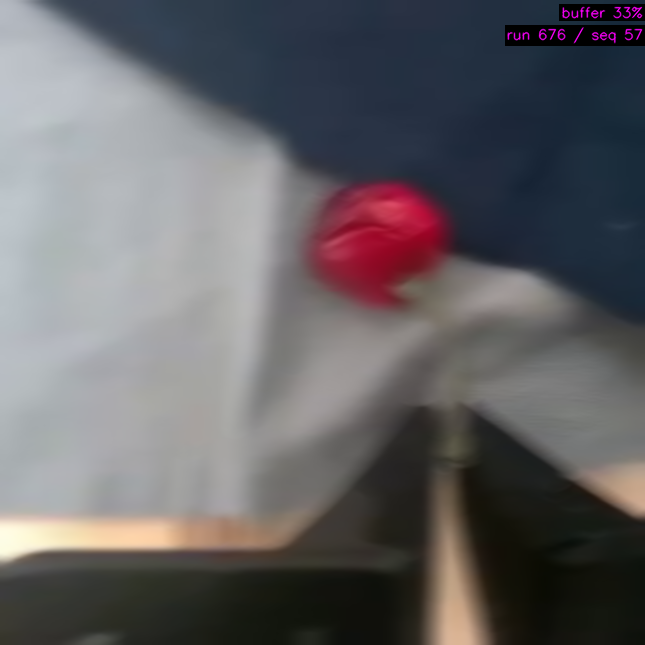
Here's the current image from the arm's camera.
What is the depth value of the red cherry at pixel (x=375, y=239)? 9.4 cm
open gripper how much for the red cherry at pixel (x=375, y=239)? 2.1 cm
